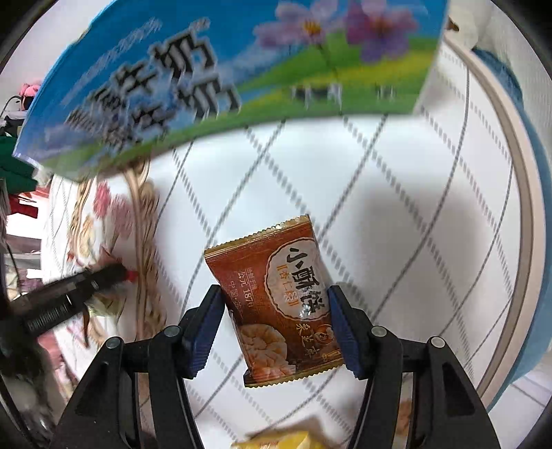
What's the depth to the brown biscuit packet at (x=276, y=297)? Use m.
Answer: 0.110
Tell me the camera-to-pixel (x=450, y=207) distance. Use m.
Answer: 0.097
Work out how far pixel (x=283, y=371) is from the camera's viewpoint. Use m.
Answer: 0.108
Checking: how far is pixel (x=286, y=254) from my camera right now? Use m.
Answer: 0.110
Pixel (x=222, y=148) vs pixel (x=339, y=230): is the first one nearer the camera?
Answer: no
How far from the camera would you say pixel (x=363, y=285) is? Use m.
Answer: 0.107
